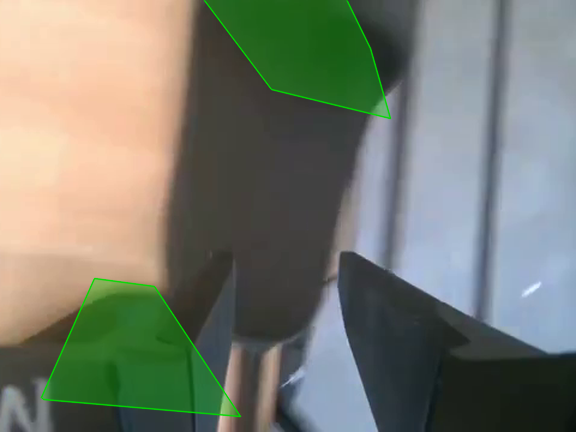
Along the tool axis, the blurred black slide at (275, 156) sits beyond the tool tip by 5 inches.
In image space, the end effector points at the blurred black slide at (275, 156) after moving up.
